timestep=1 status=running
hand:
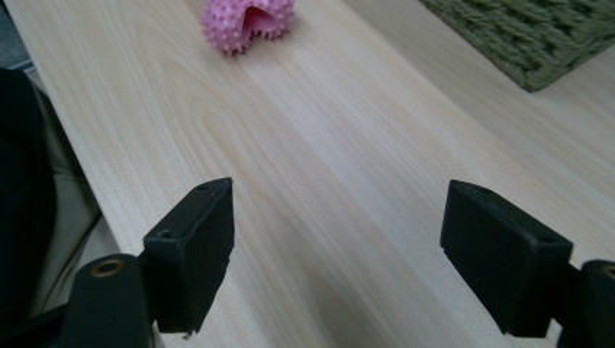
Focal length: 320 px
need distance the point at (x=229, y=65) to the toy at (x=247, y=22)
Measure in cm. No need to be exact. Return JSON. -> {"value_cm": 3}
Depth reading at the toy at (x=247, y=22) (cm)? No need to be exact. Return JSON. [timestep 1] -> {"value_cm": 19}
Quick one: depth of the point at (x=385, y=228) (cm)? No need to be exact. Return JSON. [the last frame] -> {"value_cm": 15}
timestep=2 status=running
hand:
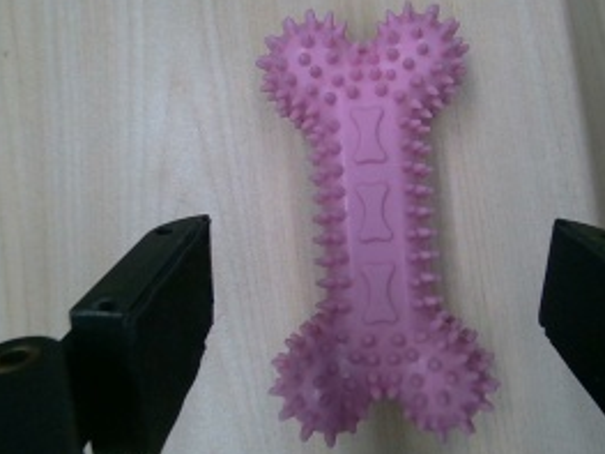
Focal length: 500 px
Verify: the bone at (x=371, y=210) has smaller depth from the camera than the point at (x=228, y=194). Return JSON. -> {"value": true}
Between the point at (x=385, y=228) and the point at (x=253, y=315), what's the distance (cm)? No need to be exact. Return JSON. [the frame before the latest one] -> {"value_cm": 7}
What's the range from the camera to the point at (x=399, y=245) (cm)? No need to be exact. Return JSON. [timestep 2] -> {"value_cm": 13}
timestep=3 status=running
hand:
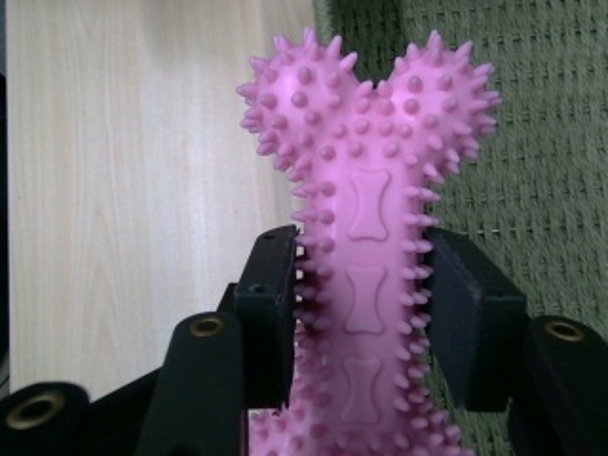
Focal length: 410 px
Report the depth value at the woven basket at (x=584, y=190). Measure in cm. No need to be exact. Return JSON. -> {"value_cm": 26}
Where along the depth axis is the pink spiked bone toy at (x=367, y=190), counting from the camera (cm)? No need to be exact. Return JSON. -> {"value_cm": 7}
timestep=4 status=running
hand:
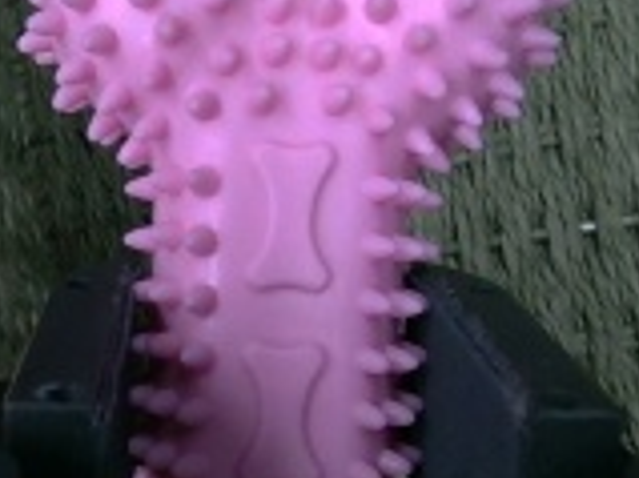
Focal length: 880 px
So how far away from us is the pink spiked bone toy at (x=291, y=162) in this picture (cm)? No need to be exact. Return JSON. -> {"value_cm": 8}
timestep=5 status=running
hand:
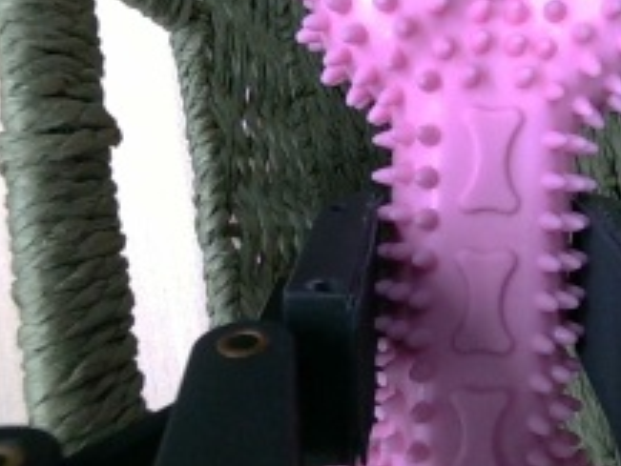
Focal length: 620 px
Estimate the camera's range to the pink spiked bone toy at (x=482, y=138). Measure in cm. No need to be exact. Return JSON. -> {"value_cm": 7}
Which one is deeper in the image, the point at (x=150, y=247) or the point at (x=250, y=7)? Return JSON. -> {"value": "point at (x=150, y=247)"}
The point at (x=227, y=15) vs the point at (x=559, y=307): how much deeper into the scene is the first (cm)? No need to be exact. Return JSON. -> {"value_cm": 7}
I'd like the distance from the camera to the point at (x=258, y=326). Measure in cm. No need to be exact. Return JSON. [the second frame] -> {"value_cm": 16}
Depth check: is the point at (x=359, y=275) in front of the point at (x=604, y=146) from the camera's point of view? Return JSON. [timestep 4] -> {"value": true}
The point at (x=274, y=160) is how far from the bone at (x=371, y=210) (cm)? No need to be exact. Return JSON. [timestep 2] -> {"value_cm": 5}
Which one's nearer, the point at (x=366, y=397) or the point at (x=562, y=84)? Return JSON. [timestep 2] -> {"value": "point at (x=366, y=397)"}
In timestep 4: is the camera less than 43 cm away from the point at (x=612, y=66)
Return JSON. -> {"value": true}
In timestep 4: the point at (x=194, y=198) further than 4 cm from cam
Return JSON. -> {"value": true}
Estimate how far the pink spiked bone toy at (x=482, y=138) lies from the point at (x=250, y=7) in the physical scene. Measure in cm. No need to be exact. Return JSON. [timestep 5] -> {"value_cm": 11}
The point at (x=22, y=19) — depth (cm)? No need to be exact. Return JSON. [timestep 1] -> {"value_cm": 22}
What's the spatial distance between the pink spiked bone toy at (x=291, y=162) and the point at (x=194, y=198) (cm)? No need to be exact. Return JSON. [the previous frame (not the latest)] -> {"value_cm": 1}
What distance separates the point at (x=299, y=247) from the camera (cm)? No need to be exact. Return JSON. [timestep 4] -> {"value_cm": 8}
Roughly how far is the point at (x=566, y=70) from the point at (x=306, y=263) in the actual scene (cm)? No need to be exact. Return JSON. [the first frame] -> {"value_cm": 18}
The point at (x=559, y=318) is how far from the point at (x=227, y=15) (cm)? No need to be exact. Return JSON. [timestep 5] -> {"value_cm": 11}
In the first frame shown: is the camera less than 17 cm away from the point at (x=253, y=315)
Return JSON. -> {"value": true}
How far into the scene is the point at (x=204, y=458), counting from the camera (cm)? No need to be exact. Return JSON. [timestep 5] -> {"value_cm": 5}
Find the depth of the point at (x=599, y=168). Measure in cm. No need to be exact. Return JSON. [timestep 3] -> {"value_cm": 26}
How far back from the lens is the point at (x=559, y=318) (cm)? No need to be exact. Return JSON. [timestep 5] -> {"value_cm": 8}
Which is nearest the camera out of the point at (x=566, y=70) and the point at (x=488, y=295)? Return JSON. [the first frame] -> {"value": "point at (x=488, y=295)"}
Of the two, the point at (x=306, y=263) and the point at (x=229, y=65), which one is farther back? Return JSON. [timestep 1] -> {"value": "point at (x=229, y=65)"}
